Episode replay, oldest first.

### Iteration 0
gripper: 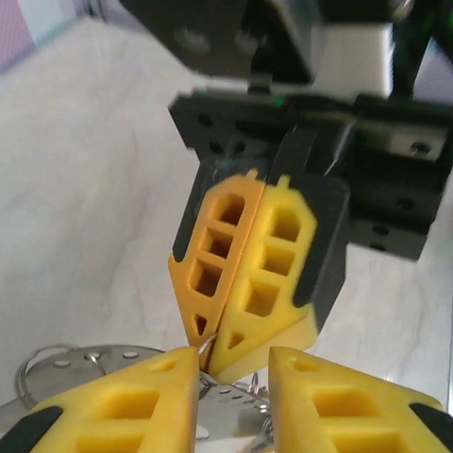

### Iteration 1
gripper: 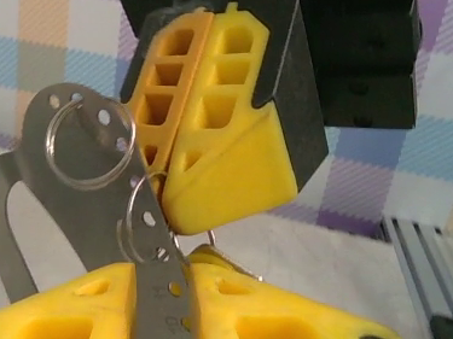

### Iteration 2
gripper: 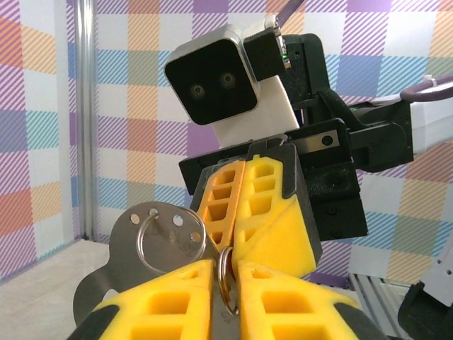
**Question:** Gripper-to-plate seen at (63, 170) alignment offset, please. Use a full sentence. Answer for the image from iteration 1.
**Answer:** For a straight-on approach to the plate seen at (63, 170), shift the end effector 3 cm to the left and 0 cm up.

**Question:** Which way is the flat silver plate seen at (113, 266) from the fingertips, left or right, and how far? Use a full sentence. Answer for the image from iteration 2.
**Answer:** Measured left/right from the fingertips, the flat silver plate seen at (113, 266) sits 4 cm to the left.

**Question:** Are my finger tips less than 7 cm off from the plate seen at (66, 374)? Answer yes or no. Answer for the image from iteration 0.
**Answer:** Yes.

